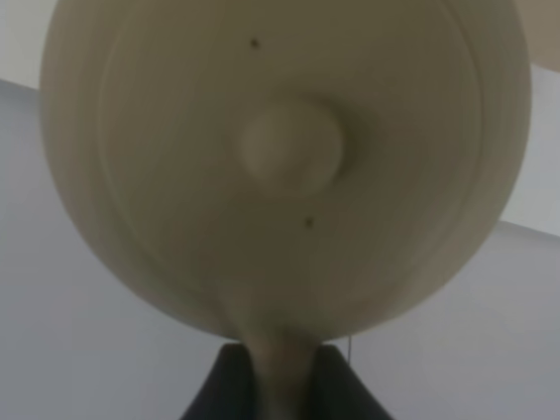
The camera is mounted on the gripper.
Between the surface at 35,299 and the surface at 341,376, the one that comes first in depth is the surface at 341,376.
The range from the camera to the surface at 12,204 is 36 centimeters.
The camera depth at the surface at 56,217 is 37 centimeters.
By my estimate, the surface at 87,261 is 38 centimeters from the camera.
